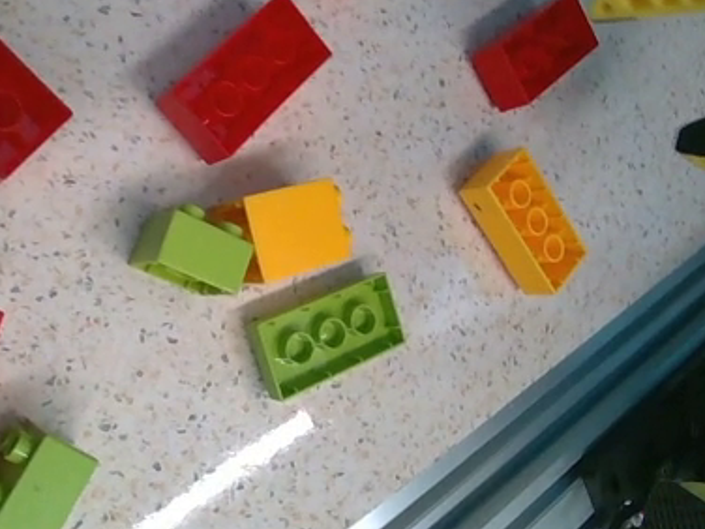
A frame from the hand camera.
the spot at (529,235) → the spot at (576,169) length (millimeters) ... 74
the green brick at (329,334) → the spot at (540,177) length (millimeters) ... 130
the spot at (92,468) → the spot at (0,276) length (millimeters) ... 71
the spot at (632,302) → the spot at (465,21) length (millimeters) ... 184
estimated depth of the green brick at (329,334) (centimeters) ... 29.9
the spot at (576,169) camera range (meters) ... 0.397
